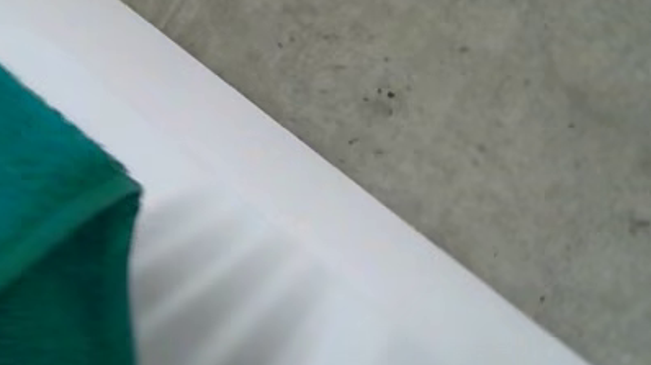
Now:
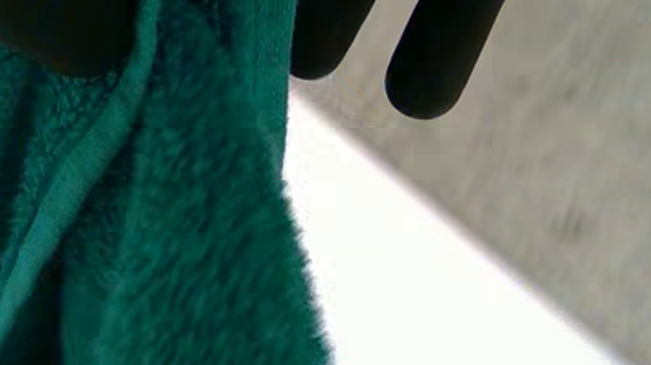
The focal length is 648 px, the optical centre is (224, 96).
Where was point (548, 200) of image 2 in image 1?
[358, 73]
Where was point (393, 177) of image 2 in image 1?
[192, 58]
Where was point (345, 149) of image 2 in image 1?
[136, 24]
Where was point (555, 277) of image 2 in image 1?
[366, 159]
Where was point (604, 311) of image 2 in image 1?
[416, 192]
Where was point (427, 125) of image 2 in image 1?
[232, 0]
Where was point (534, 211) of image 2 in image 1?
[344, 88]
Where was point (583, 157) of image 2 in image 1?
[392, 21]
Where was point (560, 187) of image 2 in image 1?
[370, 57]
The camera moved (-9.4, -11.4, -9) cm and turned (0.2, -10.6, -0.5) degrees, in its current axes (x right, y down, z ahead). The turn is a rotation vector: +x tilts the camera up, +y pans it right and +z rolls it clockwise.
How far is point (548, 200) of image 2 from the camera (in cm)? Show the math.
Same point in image 1: (358, 73)
Lens distortion: small
Without the rotation = (358, 73) rotated by (-0.2, 10.6, 0.5) degrees = (490, 76)
Disparity in y = 76 - 200 = -124 px
Pixels from centre = 76 - 96 = -20 px
Depth = (focal length · move down - pixels from centre · move ahead) / disparity = (648 · (-11.4) - (-20) · (-9)) / (-124) = (-7387.2 - 180) / (-124) = -7567.2 / (-124) = 61.0 cm
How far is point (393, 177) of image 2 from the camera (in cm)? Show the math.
Same point in image 1: (192, 58)
Lens distortion: small
Without the rotation = (192, 58) rotated by (-0.2, 10.6, 0.5) degrees = (313, 60)
Disparity in y = 60 - 177 = -117 px
Pixels from centre = 60 - 96 = -36 px
Depth = (focal length · move down - pixels from centre · move ahead) / disparity = (648 · (-11.4) - (-36) · (-9)) / (-117) = (-7387.2 - 324) / (-117) = -7711.2 / (-117) = 65.9 cm
